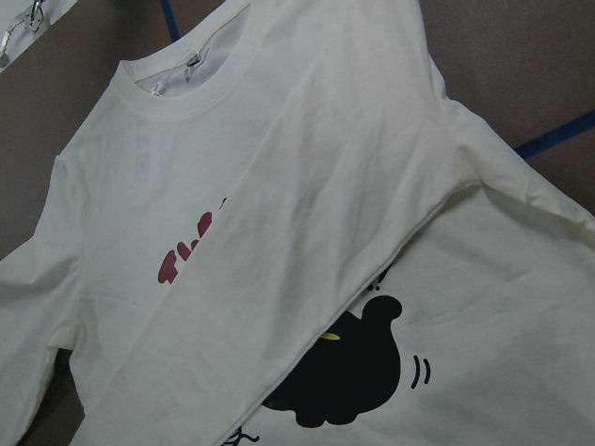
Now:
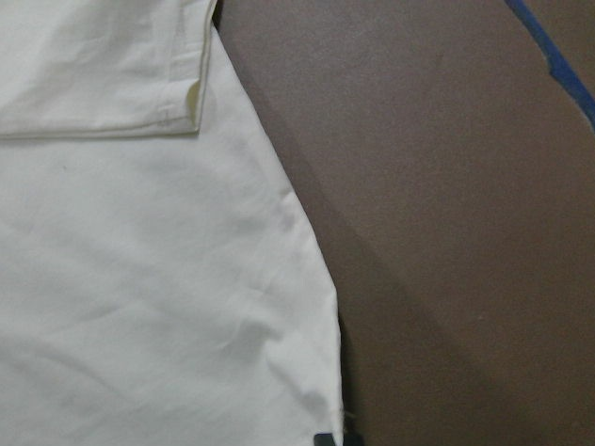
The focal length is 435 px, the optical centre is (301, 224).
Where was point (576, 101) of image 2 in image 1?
out of view
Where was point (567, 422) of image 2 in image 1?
out of view
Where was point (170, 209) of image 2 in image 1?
out of view
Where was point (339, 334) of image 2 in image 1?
out of view
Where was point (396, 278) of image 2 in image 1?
out of view
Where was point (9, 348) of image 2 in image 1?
out of view
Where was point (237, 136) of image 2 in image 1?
out of view
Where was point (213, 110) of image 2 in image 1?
out of view
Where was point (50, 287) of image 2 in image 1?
out of view
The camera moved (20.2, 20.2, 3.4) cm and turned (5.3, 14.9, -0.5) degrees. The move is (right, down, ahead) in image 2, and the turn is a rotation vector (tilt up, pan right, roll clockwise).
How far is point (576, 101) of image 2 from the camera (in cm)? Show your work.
In image 1: out of view, so can't triangulate
Estimated depth ≈ 20.0 cm
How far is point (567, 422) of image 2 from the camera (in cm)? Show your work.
In image 1: out of view, so can't triangulate
Estimated depth ≈ 17.4 cm
